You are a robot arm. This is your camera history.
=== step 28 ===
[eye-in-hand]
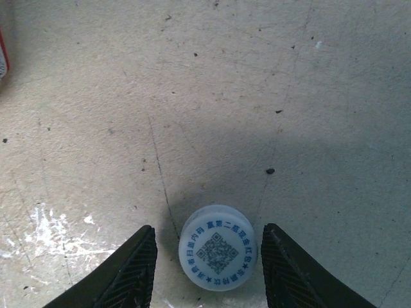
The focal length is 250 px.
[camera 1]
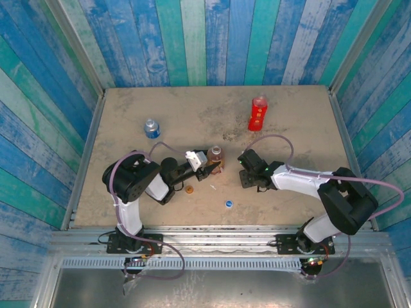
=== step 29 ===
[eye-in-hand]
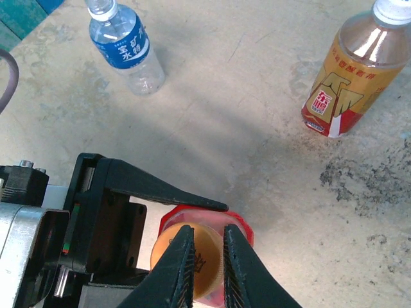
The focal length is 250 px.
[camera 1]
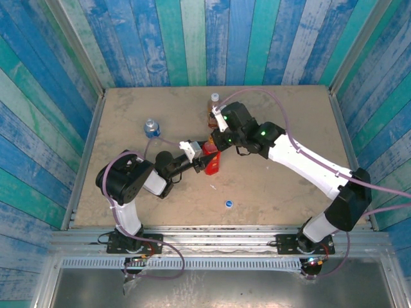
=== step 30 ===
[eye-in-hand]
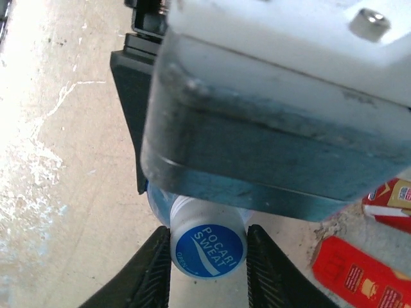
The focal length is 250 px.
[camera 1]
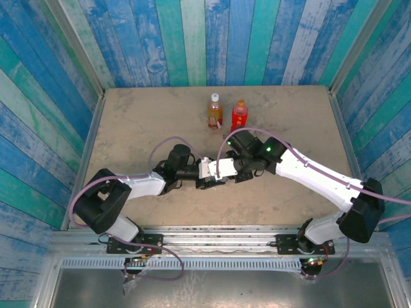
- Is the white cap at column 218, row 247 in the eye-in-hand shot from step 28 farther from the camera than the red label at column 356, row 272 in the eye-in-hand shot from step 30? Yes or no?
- no
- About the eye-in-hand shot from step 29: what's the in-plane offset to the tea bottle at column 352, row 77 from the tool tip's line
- right 131 millimeters / up 28 millimeters
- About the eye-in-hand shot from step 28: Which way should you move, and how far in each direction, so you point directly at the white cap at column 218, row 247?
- right 3 millimeters / down 0 millimeters
